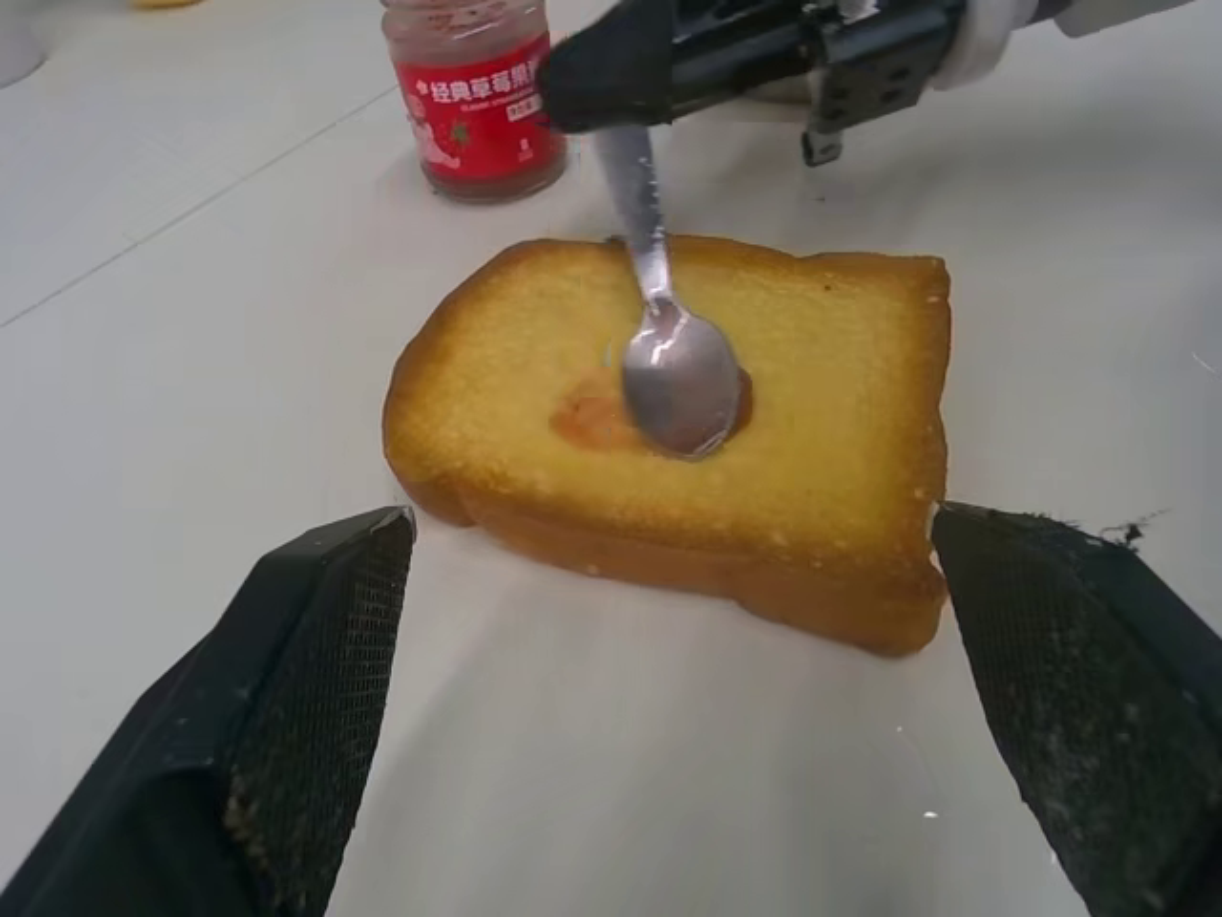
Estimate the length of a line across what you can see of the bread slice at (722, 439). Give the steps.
True span ≈ 13.2 cm
Endpoints: (384, 410), (945, 459)
Apparent span = sqrt((945 - 384)^2 + (459 - 410)^2) = 563 px
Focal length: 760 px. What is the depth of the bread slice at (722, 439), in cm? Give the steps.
Distance = focal length * true span / apparent span = 760 * 13.2 / 563 = 17.8 cm
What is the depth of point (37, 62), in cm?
45.5
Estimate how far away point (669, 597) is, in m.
0.177
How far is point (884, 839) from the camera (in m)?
0.138
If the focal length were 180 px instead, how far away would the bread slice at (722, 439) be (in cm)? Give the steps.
Distance = focal length * true span / apparent span = 180 * 13.2 / 563 = 4.2 cm
